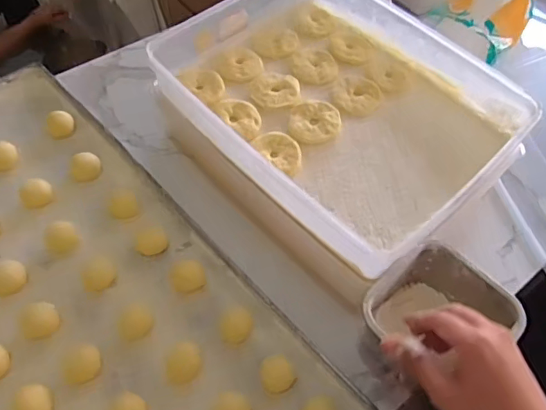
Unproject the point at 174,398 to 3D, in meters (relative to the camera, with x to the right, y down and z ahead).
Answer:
(-0.090, 0.179, 0.493)

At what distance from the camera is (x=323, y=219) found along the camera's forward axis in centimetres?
46.7

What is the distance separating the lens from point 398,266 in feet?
1.579

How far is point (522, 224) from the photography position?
1.975 feet

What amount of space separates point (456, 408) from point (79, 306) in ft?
1.207

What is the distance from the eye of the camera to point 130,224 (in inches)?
22.88

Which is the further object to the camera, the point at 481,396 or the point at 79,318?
the point at 79,318

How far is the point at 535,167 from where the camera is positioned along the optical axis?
2.078 feet

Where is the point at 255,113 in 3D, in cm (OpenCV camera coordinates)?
(-1.8, -10.6, 58.6)

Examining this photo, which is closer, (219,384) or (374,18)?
(219,384)

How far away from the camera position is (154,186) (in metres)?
0.607

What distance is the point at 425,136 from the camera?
59.0 cm

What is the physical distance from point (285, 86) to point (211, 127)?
11.6 centimetres

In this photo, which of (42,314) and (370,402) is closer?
(370,402)

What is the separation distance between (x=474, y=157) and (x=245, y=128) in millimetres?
266

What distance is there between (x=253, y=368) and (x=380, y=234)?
183 mm

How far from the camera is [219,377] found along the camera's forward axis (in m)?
0.509

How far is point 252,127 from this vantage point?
1.907 ft

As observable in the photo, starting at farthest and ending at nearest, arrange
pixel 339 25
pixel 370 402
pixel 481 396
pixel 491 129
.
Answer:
pixel 339 25 → pixel 491 129 → pixel 370 402 → pixel 481 396

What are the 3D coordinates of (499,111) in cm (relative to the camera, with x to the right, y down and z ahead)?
(26.6, -10.9, 58.3)

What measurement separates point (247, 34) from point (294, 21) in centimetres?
7.3

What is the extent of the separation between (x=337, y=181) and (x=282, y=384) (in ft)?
0.692

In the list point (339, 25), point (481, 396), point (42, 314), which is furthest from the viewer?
point (339, 25)
